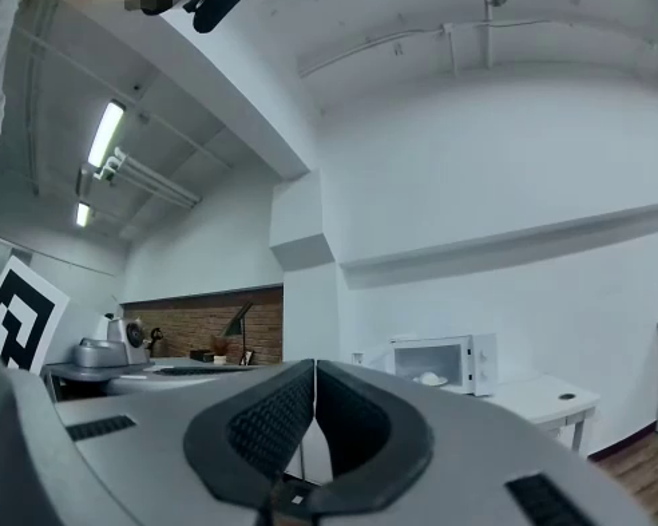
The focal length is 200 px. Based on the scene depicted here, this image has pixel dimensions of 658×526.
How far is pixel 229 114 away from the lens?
0.917 m

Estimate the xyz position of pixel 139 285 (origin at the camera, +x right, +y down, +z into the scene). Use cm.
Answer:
(-350.1, 42.1, 288.3)

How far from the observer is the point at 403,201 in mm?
1182

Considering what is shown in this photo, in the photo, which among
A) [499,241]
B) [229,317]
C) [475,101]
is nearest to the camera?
[499,241]

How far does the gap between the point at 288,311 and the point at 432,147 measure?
58.05 inches

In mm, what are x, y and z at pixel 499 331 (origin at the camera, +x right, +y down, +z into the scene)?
(937, 371, 894)

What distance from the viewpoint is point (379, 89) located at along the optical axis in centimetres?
156.9

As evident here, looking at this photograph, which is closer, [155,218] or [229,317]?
[229,317]

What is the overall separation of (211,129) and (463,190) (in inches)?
98.42

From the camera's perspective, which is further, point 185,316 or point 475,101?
point 185,316

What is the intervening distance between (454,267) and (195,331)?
2551mm

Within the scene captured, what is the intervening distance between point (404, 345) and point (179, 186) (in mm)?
3216

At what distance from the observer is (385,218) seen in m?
1.203

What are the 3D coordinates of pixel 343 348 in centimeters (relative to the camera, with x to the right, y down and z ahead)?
(8.2, 48.8, 109.9)

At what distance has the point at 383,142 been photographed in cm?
137.0

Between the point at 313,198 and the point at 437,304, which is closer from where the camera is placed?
the point at 437,304

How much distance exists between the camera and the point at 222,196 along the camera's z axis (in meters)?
2.229

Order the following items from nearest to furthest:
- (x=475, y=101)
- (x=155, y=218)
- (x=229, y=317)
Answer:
(x=475, y=101), (x=229, y=317), (x=155, y=218)

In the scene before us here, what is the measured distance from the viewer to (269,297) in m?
1.650

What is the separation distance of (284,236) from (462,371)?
46.98 inches

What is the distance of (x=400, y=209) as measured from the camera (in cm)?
117.7

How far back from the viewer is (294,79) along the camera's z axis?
140.2 cm

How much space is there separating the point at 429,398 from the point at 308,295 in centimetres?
121.8
